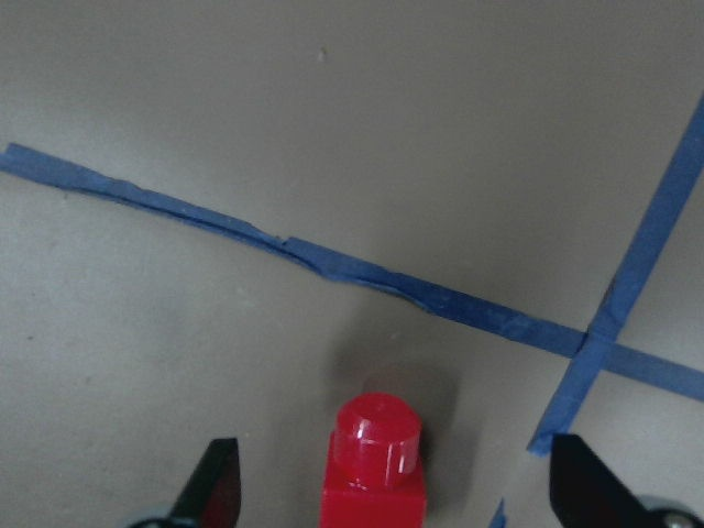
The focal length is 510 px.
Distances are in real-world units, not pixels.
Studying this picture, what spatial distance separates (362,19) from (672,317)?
134mm

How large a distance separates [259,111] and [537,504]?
167mm

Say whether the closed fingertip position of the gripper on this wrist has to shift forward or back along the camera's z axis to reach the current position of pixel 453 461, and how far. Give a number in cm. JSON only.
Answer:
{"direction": "forward", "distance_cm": 2.2}

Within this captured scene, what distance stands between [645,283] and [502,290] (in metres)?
0.045

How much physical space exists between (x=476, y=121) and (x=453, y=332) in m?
0.067

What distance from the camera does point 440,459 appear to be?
0.598ft

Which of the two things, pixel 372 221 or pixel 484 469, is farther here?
pixel 484 469

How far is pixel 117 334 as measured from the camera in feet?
0.566

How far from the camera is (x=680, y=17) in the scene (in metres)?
0.140

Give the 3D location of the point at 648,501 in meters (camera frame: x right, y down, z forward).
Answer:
(0.107, 0.086, 0.185)

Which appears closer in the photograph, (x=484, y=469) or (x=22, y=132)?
(x=22, y=132)

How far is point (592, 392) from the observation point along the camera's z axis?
173 millimetres

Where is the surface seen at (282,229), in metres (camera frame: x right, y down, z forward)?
(-0.023, -0.011, 0.160)

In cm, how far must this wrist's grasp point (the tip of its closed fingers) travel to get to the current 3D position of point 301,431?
3.7

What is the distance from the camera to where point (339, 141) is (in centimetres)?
15.2

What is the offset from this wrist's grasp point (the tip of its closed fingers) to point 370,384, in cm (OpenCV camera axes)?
(-0.6, -1.7, 1.4)

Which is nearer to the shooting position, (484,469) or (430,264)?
(430,264)

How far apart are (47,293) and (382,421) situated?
0.385ft

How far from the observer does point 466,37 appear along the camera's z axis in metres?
0.143

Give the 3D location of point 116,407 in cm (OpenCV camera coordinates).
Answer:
(-8.4, 5.1, 18.1)

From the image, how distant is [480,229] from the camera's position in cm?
15.8

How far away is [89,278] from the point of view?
0.549 ft

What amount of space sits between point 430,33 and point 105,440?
6.90 inches

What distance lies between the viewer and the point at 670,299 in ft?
0.533

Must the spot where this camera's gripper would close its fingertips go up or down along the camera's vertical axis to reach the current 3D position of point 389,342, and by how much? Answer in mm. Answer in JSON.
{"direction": "up", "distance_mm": 31}
